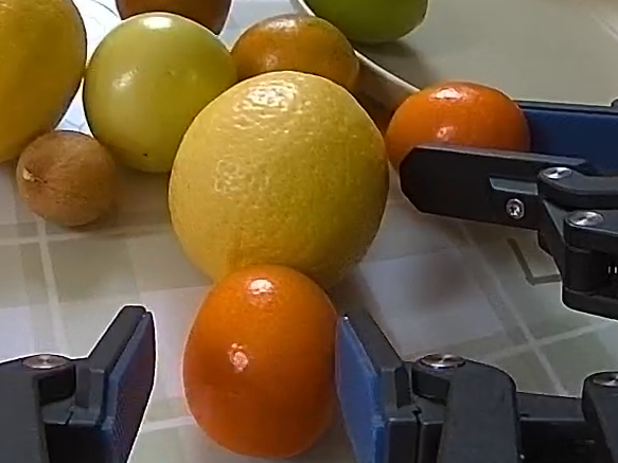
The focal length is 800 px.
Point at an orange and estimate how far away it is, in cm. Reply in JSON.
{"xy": [259, 360], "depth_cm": 14.6}
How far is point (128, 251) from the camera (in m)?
0.22
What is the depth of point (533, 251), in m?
0.24
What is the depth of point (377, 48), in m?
0.31
